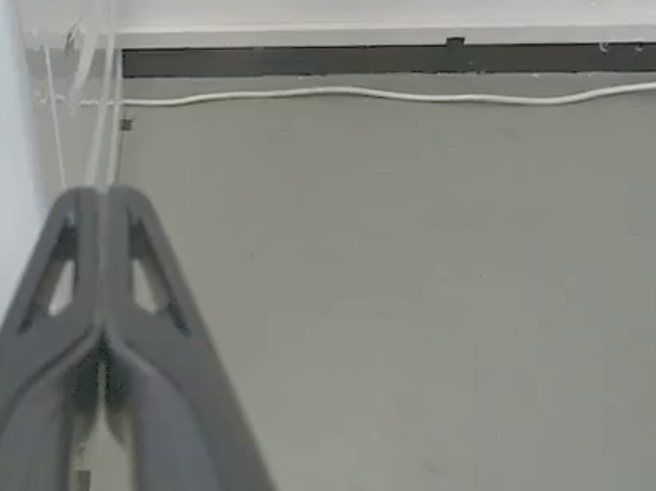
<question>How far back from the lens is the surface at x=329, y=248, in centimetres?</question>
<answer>81.5 centimetres</answer>
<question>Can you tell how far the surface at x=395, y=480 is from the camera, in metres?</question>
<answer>0.657 metres</answer>
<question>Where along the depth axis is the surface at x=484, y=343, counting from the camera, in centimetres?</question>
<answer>76.1 centimetres</answer>
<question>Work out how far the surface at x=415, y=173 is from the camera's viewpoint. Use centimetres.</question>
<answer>90.4 centimetres</answer>
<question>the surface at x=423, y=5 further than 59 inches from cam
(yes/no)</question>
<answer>no</answer>
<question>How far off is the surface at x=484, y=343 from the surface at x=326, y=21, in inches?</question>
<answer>16.1 inches</answer>
